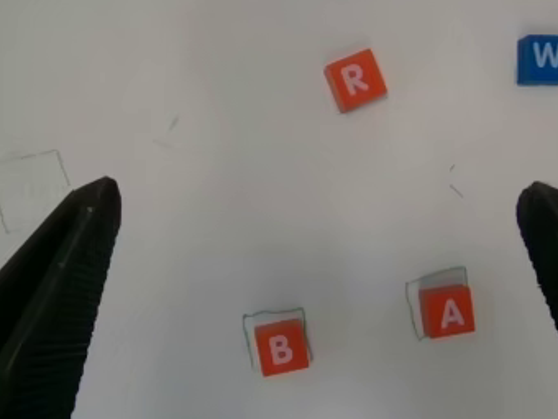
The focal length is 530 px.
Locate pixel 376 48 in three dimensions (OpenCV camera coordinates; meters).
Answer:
(0.064, -0.105, 0.348)

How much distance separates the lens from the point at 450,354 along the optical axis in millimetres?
354

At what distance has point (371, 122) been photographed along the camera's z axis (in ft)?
1.142

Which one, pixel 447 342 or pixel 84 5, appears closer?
pixel 84 5

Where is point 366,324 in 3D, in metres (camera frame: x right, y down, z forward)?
(0.058, 0.076, 0.349)

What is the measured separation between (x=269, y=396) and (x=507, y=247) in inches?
7.38

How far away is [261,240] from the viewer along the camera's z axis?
1.124 feet

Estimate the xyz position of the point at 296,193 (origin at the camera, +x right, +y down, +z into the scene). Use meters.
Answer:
(0.011, -0.010, 0.344)

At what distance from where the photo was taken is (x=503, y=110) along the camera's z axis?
0.356 m

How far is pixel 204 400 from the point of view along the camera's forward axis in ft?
1.116

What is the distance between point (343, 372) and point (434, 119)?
177 mm

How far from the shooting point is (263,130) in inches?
13.46

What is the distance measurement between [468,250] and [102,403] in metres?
0.259

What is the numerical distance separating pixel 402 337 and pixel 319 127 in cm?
14.9

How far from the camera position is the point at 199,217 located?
0.339 metres

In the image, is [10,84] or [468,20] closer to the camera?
[10,84]

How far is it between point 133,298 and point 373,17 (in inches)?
9.39

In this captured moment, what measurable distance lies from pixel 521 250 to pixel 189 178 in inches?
8.91

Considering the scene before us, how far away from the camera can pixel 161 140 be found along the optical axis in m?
0.336

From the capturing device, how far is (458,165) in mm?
354
